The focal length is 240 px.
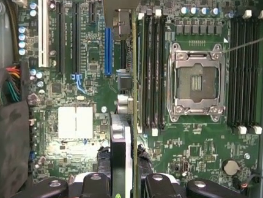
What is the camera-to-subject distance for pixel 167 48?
1.033ft

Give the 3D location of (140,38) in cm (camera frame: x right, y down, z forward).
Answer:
(1.1, -7.5, 29.8)

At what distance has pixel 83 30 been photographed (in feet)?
0.987

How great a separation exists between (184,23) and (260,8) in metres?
0.102

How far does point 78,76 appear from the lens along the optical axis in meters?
0.298

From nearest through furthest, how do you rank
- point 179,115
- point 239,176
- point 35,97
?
point 35,97 < point 179,115 < point 239,176

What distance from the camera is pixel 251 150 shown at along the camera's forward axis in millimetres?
346

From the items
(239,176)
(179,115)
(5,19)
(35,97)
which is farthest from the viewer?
(239,176)

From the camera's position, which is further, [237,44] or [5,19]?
[237,44]

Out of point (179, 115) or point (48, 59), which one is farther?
point (179, 115)

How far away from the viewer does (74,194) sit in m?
0.100

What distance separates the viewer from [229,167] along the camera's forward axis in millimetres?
340

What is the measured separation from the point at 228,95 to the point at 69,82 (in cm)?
21.1

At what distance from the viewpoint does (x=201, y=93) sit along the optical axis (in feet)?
1.069

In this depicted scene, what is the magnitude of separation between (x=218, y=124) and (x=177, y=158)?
71 millimetres

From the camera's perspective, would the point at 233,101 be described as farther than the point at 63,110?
Yes

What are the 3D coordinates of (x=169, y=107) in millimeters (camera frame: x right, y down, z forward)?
(50, 10, 324)

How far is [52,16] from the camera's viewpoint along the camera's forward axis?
0.293 m

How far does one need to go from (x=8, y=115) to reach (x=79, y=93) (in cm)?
10.1

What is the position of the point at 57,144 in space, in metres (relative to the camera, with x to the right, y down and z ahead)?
(-0.098, 0.060, 0.314)

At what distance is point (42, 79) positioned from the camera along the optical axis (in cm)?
30.1

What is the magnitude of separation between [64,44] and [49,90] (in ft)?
0.205
